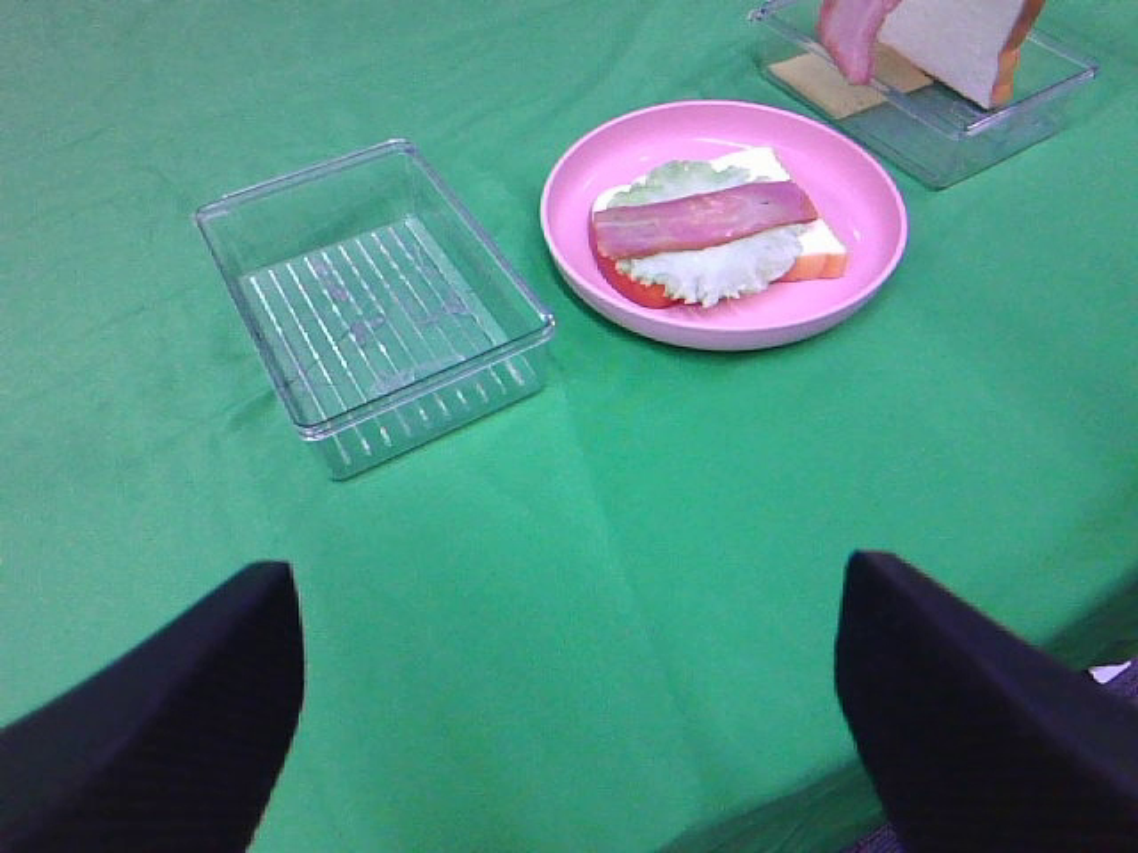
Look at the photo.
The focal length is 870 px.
What distance separates the plate @ <856, 194> from the camera?
(a) 0.538 m
(b) 1.039 m
-> (a)
I need the length of the bacon strip @ <729, 214>.
(a) 0.228 m
(b) 0.070 m
(c) 0.410 m
(d) 0.127 m
-> (d)
Judging from the image, how far is the bacon strip @ <729, 214> from the plate @ <856, 194>?
(a) 0.091 m
(b) 0.147 m
-> (a)
